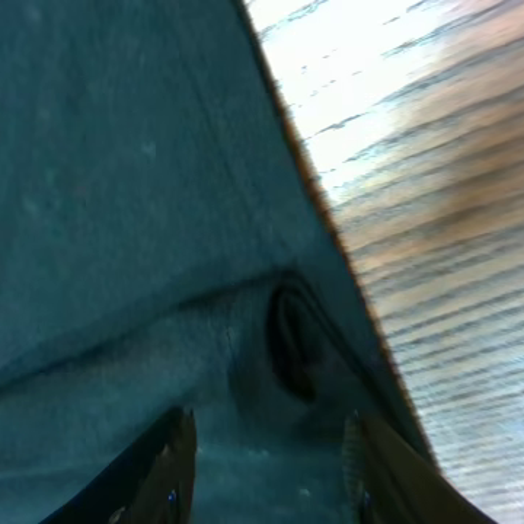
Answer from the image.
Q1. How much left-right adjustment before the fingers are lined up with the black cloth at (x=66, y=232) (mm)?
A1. Seen from the wrist camera, the black cloth at (x=66, y=232) is offset from the fingertips by 65 mm to the left.

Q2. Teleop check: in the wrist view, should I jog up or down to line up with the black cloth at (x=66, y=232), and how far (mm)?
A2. Aligning the fingers with the black cloth at (x=66, y=232), as seen in the wrist camera, takes a vertical move of 16 mm up.

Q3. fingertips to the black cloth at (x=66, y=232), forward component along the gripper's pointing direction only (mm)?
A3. Along the gripper's pointing direction, the black cloth at (x=66, y=232) lies ahead of the fingertips by 69 mm.

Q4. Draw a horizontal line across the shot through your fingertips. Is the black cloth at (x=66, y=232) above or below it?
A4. In the shot, the black cloth at (x=66, y=232) is above the fingertips.

